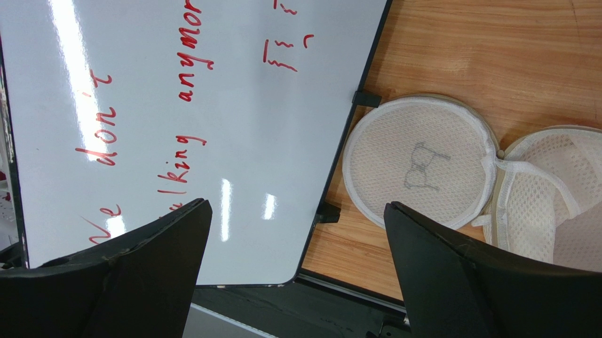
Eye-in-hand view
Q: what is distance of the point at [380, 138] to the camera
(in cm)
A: 34.0
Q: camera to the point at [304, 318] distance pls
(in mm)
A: 458
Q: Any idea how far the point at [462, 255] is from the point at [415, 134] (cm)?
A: 27.1
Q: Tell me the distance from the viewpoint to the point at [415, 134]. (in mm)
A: 326
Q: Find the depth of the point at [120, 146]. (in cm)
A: 27.0
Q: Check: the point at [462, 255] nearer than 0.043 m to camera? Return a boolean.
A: False
